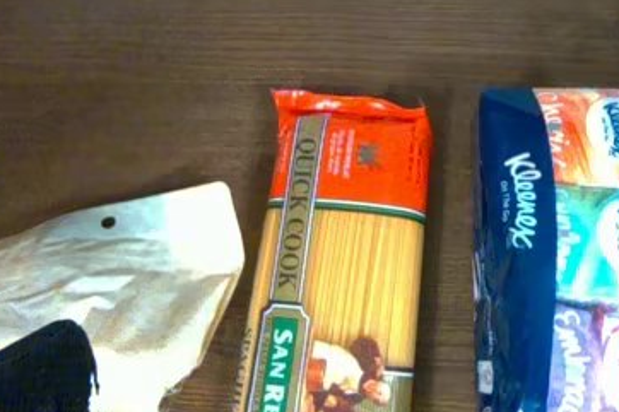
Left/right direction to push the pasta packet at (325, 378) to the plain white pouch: left.
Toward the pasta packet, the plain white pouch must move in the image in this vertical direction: down.
